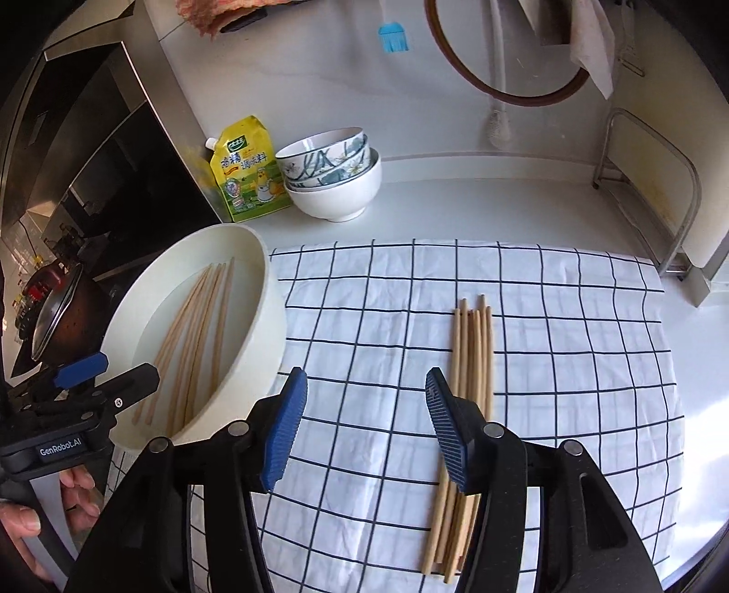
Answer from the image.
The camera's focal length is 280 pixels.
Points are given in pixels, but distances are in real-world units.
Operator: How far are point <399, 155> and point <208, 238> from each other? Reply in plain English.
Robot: Roughly 0.308 m in a straight line.
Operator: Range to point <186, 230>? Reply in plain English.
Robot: About 0.439 m.
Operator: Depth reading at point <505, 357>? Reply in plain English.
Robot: About 0.225 m from the camera.
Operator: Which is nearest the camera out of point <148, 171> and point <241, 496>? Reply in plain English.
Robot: Closer: point <241, 496>
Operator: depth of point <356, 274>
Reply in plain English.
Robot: About 0.306 m.
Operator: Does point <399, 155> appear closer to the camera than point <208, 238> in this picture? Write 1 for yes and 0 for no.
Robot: 0
